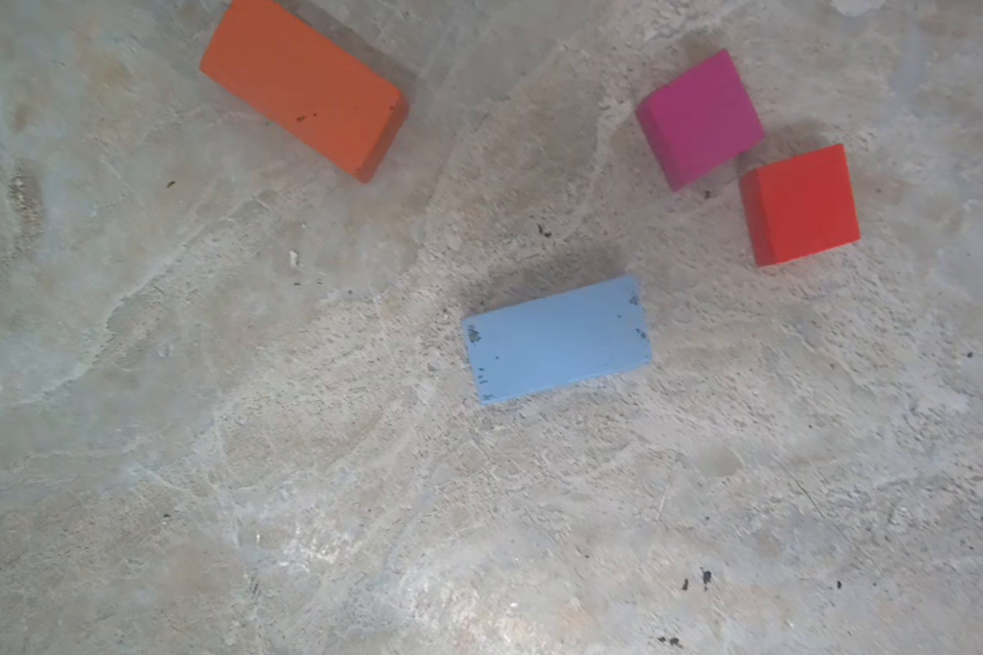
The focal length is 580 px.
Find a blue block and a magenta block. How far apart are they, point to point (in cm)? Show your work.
Blue block: pixel (569, 336), depth ≈ 19.6 cm
Magenta block: pixel (697, 118), depth ≈ 18.8 cm
Gap in the image plane ≈ 7.7 cm
Depth gap = 19.6 - 18.8 = 0.8 cm
Straight-line distance = √(gap in the image plane² + depth gap²) = √(7.7² + 0.8²) = 7.7 cm
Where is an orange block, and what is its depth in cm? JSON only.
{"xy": [267, 57], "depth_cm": 18.7}
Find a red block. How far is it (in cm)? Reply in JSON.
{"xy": [796, 195], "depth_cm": 19.1}
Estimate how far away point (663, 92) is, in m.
0.188
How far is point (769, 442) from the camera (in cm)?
21.5
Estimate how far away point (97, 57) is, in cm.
20.2
